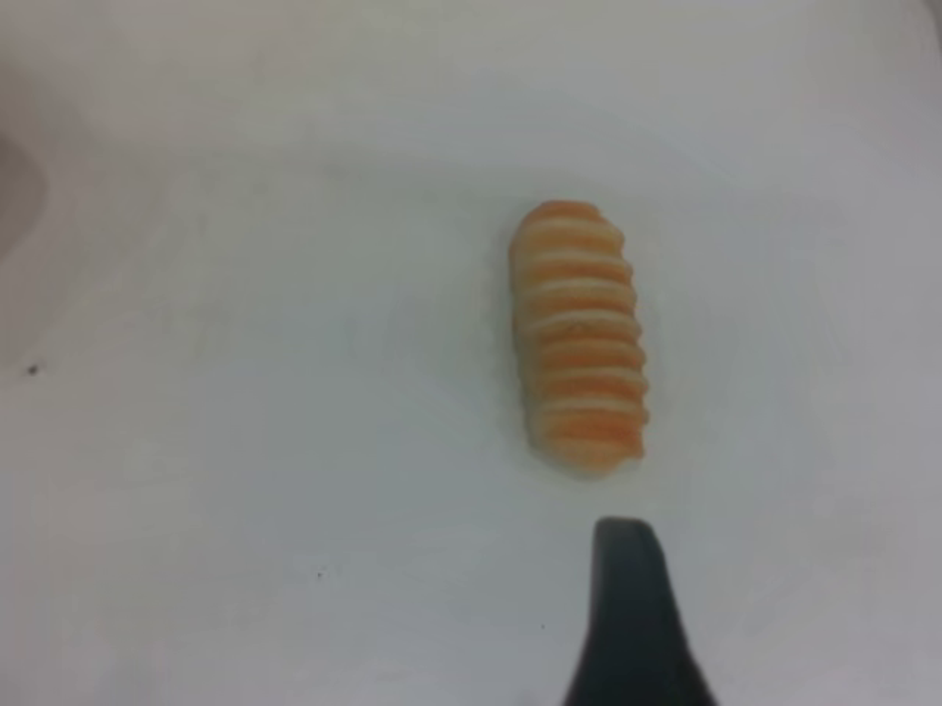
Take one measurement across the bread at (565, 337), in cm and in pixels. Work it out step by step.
Physical size ≈ 6.1 cm
Edge pixels: (516, 345), (638, 327)
Apparent size = √((638 − 516)² + (345 − 327)²) = 123 px
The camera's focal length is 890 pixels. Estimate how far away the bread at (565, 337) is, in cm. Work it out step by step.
Depth = focal length × physical size / apparent size = 890 × 6.1 / 123 = 44.1 cm
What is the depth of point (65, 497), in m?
0.423
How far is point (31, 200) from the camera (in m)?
0.489
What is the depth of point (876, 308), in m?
0.501
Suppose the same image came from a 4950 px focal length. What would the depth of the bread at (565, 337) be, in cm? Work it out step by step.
Depth = focal length × physical size / apparent size = 4950 × 6.1 / 123 = 245.5 cm
